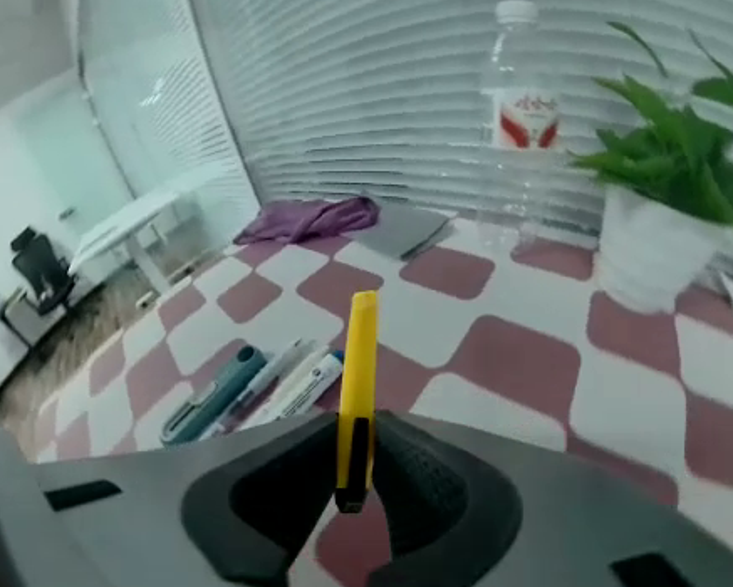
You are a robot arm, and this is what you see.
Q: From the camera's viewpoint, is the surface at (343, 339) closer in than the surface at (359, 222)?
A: Yep.
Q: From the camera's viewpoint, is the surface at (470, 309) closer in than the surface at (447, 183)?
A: Yep.
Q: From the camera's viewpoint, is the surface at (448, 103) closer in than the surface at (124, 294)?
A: Yep.
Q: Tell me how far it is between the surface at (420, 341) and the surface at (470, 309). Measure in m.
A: 0.053 metres.
